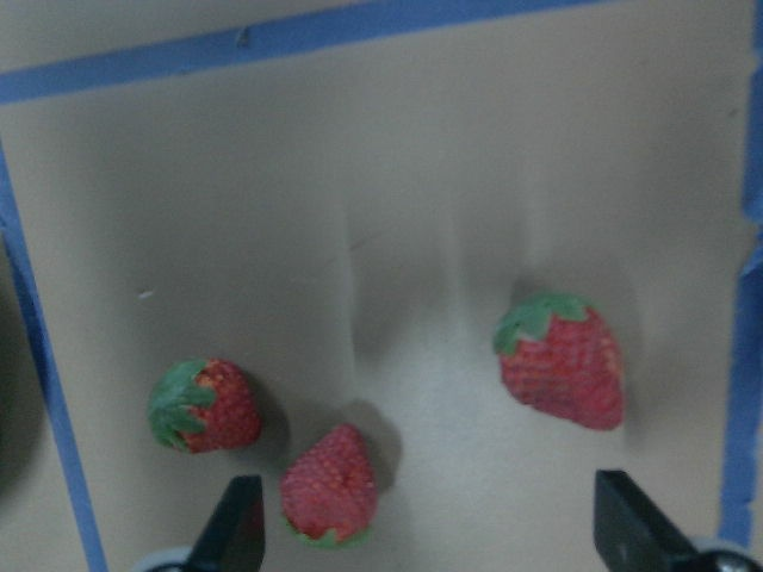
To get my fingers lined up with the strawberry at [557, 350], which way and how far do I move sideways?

right: 31 millimetres

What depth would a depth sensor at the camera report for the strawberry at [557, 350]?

136 millimetres

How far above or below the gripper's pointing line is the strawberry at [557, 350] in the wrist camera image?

up: 45 millimetres

